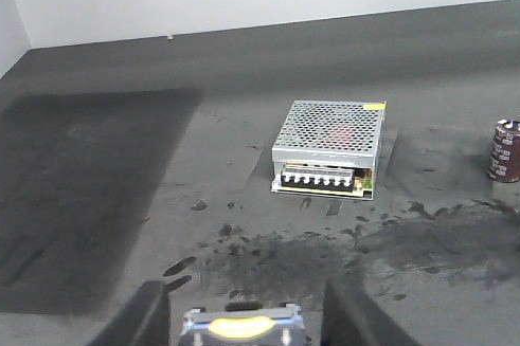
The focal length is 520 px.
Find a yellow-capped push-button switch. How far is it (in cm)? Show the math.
Position in the image: (252, 326)
Opposite edges: (209, 329), (273, 326)
Apparent span = √((273 − 209)² + (329 − 326)²) = 64 px
True span ≈ 1.3 cm
Distance from the camera = focal length × true span / apparent span = 520 × 1.3 / 64 = 10.6 cm
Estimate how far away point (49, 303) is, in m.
0.423
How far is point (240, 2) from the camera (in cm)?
93.0
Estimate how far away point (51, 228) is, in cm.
50.7
